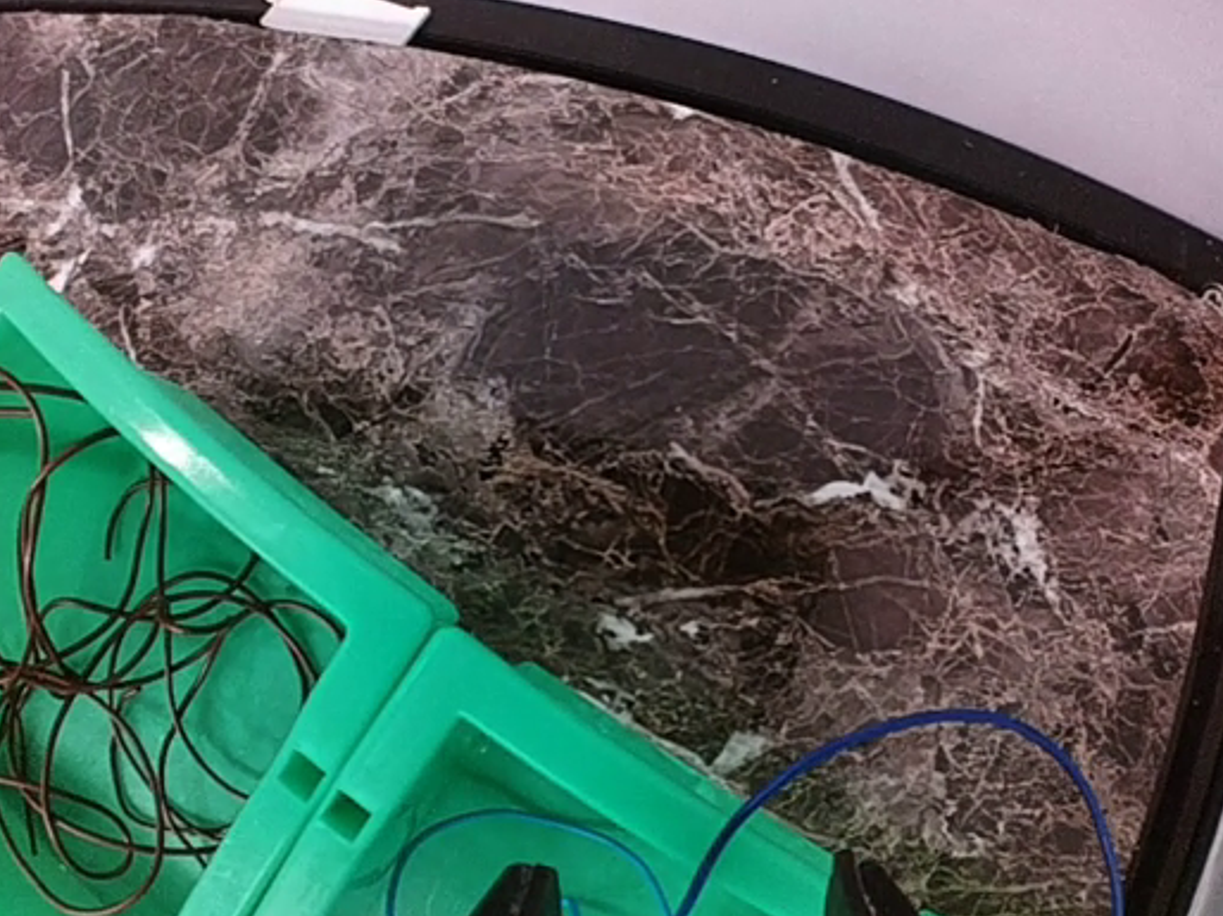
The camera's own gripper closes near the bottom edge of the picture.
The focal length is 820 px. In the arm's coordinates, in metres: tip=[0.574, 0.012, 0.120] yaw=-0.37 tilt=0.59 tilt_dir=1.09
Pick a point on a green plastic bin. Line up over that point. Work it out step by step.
Green plastic bin: pixel (27, 320)
Where the gripper would land: (682, 852)
Gap right in the image ≈ -0.125 m
Gap up in the image ≈ 0.088 m
Image right, in the arm's axes = (cos(yaw), sin(yaw)) = (cos(-0.37), sin(-0.37)) = (0.932, -0.362)
Image up, in the arm's axes = (-sin(yaw), cos(yaw)) = (0.362, 0.932)
Move = gap right * image right + gap up * image up = -0.125 * (0.932, -0.362) + 0.088 * (0.362, 0.932) = (-0.085, 0.127) m
Goal = tip + move = (0.574, 0.012) + (-0.085, 0.127) = (0.489, 0.139) m
Length of the move = sqrt((-0.085)^2 + 0.127^2) = 0.153 m
Lined up to begin with (within 0.02 m)? 0.153 >= 0.02, so no
